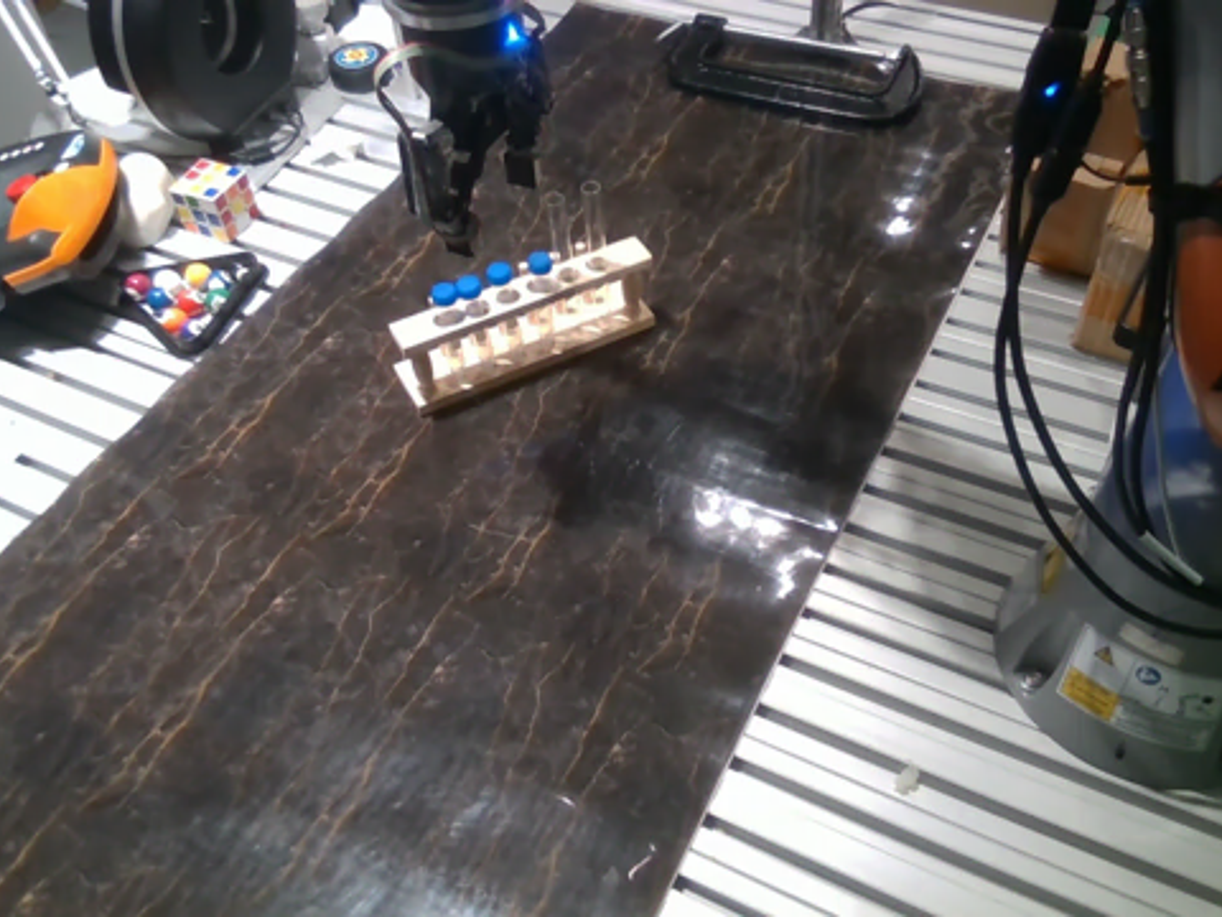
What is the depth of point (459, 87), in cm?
72.0
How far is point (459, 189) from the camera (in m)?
0.765
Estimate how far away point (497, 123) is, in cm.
78.1
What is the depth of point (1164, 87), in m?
0.494
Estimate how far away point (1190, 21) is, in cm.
46.7
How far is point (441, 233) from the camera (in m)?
0.790
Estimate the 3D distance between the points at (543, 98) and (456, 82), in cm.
11.6
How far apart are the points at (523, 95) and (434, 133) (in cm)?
12.6
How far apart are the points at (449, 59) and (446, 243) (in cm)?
13.3
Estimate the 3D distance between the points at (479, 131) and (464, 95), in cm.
3.4
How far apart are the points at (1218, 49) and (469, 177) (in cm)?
45.4
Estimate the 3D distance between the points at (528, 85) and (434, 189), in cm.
13.0
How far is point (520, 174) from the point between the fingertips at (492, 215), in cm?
4.3
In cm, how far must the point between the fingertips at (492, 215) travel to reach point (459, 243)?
5.2
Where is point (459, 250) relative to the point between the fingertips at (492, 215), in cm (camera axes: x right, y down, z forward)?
-1.8, 3.2, -3.8
